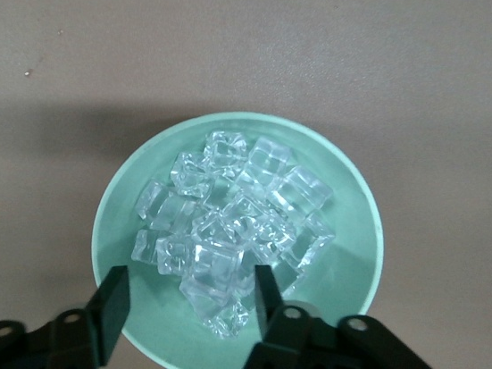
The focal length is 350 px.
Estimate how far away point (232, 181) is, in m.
0.18
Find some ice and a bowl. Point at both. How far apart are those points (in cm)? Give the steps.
Ice: at (299, 194), depth ≈ 18.0 cm
Bowl: at (162, 328), depth ≈ 18.3 cm
Difference in the image plane ≈ 10.2 cm
Depth difference = 18.3 − 18.0 = 0.3 cm
Straight-line distance = √(difference in the image plane² + depth difference²) = √(10.2² + 0.3²) = 10.2 cm
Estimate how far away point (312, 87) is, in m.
0.20
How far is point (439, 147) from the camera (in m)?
0.20
